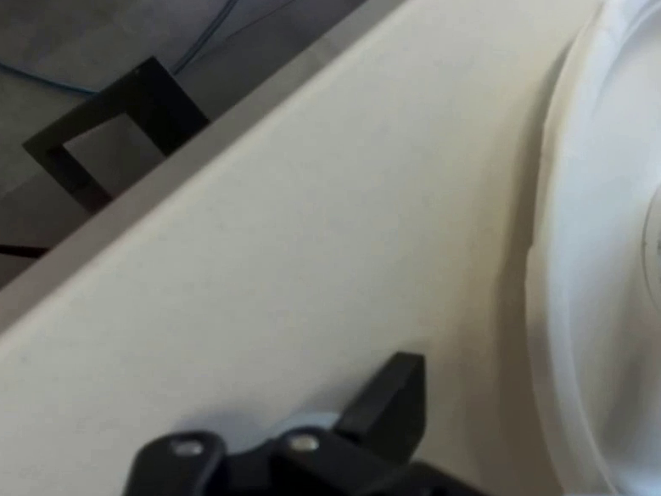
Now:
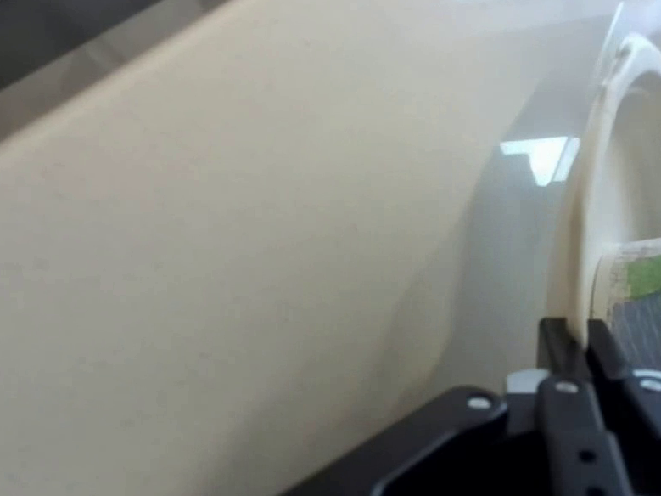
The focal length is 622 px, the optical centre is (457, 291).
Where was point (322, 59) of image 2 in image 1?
[446, 72]
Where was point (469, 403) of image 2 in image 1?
on the gripper
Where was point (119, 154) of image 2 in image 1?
[259, 184]
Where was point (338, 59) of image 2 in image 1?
[463, 69]
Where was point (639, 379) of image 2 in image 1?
moved
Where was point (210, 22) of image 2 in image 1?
[336, 57]
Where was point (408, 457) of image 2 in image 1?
on the gripper
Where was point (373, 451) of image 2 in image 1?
on the gripper
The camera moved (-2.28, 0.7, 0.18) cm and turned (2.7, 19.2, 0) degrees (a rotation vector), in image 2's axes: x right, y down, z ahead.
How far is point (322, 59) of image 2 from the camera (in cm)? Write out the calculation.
In image 1: (446, 72)
Lens distortion: small
Without the rotation = (446, 72) rotated by (-2.7, -19.2, 0) degrees = (230, 92)
Parallax in x = 230 − 322 = -92 px
Pixels from centre = 230 − 457 = -227 px
Depth = (focal length × move right − pixels from centre × move ahead) / parallax = (622 × (-2.28) − (-227) × 0.18) / (-92) = (-1418.16 − (-40.86)) / (-92) = -1377.3 / (-92) = 15.0 cm
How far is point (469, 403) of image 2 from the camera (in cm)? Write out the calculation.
In image 1: it moves with the camera, so can't triangulate
Estimated depth ≈ 12.0 cm
